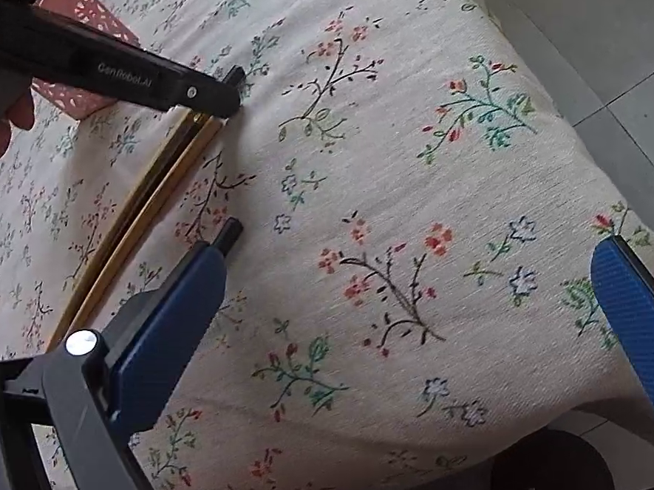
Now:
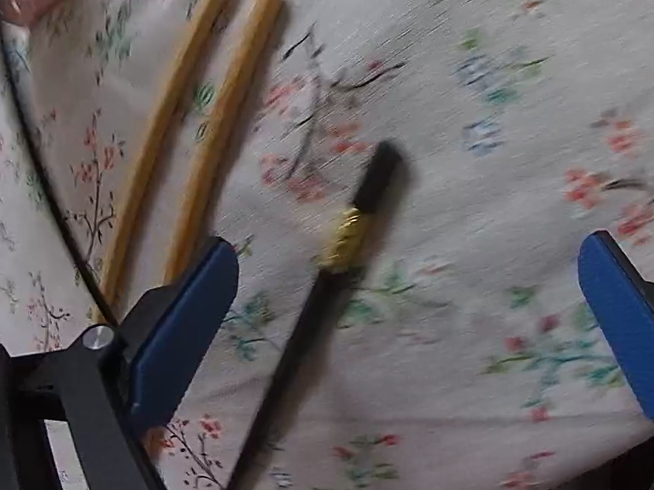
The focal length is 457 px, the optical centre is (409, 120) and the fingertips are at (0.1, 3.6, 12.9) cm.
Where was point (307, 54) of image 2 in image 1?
[215, 165]
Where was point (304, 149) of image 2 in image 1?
[198, 219]
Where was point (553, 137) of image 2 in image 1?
[318, 227]
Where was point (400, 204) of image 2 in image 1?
[236, 256]
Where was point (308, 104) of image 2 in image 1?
[206, 194]
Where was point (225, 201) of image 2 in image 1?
[153, 244]
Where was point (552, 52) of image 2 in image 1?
[330, 174]
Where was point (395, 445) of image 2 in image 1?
[198, 420]
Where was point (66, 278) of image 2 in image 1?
[57, 286]
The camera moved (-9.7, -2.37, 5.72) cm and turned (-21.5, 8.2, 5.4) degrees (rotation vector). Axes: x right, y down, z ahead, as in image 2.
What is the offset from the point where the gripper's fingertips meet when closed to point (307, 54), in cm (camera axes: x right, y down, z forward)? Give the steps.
In image 1: (215, 165)
Lens distortion: too large to triangulate
Depth ≈ 13.6 cm
Right of the camera = (x - centre x) × depth / focal length = (307 - 409) × 13.6 / 457 = -3.0 cm
Down from the camera = (y - centre y) × depth / focal length = (54 - 120) × 13.6 / 457 = -2.0 cm
From the fingertips = (right, down, depth) - fingertips = (-3.0, -2.0, 13.6) - (0.1, 3.6, 12.9) = (-3.1, -5.6, 0.7) cm
If I closed now, would that point be between the fingertips? no
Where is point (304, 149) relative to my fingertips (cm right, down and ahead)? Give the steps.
In image 1: (198, 219)
Lens distortion: too large to triangulate
Depth ≈ 13.2 cm
Right of the camera = (x - centre x) × depth / focal length = (304 - 409) × 13.2 / 457 = -3.0 cm
Down from the camera = (y - centre y) × depth / focal length = (149 - 120) × 13.2 / 457 = 0.8 cm
From the fingertips = (right, down, depth) - fingertips = (-3.0, 0.8, 13.2) - (0.1, 3.6, 12.9) = (-3.1, -2.8, 0.3) cm
If I closed now, would that point be between the fingertips? no
